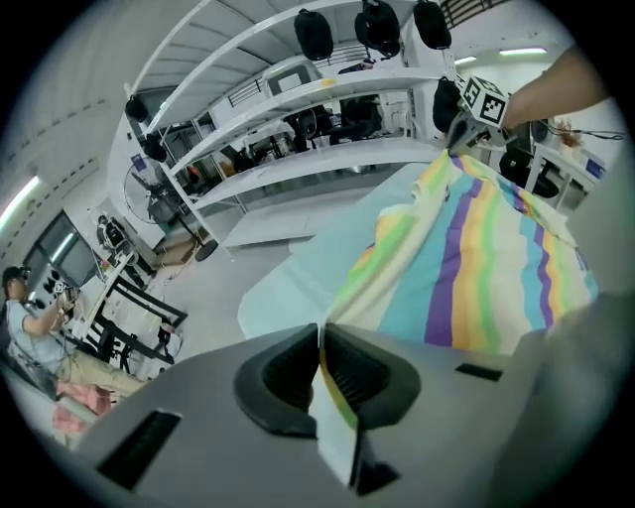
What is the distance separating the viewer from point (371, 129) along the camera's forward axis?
114.8 cm

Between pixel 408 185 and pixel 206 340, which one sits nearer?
pixel 408 185

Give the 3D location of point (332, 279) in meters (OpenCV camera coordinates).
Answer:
(0.020, 0.035, 0.195)

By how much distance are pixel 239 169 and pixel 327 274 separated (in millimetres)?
2712

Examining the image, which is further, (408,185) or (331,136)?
(331,136)

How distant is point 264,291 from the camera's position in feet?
0.689

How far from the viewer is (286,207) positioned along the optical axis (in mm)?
1505

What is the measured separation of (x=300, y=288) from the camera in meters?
0.198

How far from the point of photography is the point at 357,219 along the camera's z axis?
26.7cm

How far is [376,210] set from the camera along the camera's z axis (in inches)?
10.71

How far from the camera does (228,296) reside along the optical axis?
1.127 m

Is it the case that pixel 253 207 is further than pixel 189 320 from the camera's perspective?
Yes

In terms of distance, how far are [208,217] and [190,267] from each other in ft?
2.663

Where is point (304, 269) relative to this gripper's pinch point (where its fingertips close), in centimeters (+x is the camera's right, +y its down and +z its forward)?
(-2.9, -2.9, 11.0)

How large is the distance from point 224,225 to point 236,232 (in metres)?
0.786

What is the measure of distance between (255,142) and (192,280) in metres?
1.889

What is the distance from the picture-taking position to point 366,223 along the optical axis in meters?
0.253

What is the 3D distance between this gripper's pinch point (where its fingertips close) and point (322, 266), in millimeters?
110

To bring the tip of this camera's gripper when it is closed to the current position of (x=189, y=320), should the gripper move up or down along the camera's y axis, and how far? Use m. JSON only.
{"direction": "down", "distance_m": 0.570}

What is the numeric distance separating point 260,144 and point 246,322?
10.515 ft

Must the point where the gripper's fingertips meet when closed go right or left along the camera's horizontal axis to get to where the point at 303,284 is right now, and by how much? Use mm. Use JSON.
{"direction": "left", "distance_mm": 28}

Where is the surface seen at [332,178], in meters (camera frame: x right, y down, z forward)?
(0.161, -0.810, 1.507)

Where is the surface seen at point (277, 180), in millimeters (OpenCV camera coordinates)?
(-250, -448, 846)

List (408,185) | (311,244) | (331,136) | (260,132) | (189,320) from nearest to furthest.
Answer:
1. (311,244)
2. (408,185)
3. (189,320)
4. (331,136)
5. (260,132)

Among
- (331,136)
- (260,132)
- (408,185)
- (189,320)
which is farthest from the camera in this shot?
(260,132)

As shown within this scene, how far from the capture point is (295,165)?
87.0cm

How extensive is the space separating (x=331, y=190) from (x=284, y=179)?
2.485 feet
